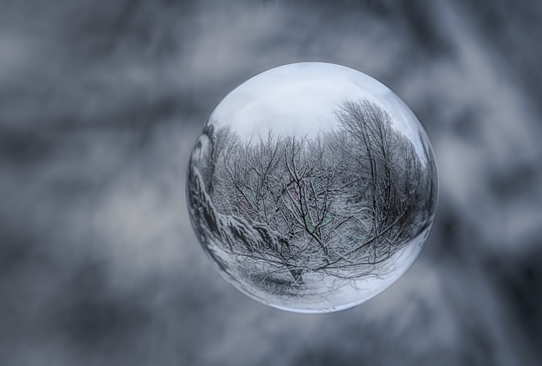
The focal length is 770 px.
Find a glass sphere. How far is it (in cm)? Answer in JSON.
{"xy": [312, 188], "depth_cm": 24.4}
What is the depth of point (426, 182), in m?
0.26
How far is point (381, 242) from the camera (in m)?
0.25
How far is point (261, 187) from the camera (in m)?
0.24
